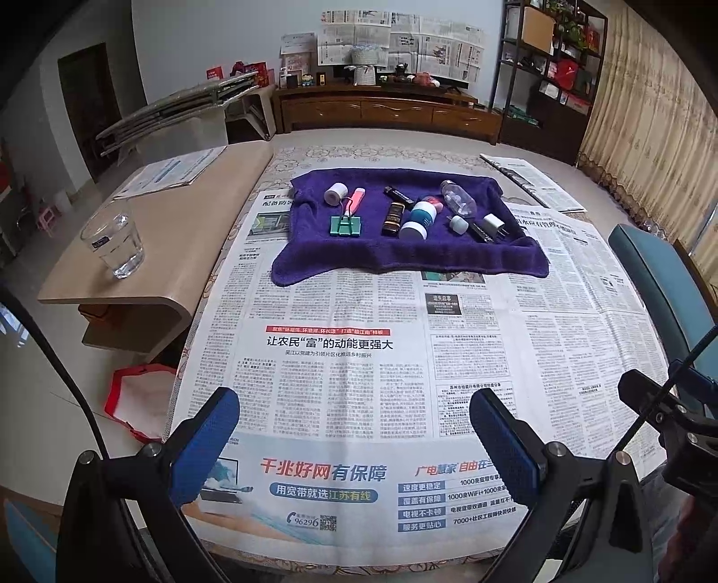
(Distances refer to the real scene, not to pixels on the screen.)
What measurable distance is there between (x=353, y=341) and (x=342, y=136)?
1966 mm

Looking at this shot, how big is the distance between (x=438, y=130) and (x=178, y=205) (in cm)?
216.5

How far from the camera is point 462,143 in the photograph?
5.796 feet

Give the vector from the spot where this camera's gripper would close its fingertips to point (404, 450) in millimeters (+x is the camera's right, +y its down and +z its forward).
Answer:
(45, 89, 93)

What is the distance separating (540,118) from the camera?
1.659 metres

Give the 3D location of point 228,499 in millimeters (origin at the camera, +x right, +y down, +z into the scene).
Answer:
(-115, 171, 189)

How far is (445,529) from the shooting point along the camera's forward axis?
17.6 cm

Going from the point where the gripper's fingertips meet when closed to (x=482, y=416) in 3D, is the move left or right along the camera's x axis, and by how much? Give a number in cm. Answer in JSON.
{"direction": "right", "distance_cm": 5.1}

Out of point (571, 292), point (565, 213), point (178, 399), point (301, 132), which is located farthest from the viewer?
point (301, 132)

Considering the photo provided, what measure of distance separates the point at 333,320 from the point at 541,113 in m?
2.910

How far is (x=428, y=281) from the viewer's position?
0.336 m

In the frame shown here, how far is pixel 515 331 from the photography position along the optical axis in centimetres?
29.4

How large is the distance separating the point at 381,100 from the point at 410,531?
2322mm

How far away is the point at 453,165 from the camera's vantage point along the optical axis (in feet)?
1.828

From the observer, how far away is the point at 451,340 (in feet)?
0.947

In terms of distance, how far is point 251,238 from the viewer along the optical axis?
15.37 inches

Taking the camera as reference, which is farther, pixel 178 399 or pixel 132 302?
pixel 132 302

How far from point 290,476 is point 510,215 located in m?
0.468

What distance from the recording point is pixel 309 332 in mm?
295

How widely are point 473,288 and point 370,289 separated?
0.134m

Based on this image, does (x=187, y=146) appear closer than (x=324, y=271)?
No

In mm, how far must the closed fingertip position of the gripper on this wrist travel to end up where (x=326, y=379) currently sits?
140

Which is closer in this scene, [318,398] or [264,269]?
[318,398]

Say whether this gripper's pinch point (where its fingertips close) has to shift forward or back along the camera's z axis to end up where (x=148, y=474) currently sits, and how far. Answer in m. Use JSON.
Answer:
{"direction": "back", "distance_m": 0.080}

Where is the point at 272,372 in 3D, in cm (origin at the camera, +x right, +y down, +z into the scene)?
(-8.4, 6.1, 26.7)

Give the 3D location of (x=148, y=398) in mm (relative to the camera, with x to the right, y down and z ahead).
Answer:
(-432, 182, 439)

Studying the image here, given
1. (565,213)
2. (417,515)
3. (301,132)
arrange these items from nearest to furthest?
1. (417,515)
2. (565,213)
3. (301,132)
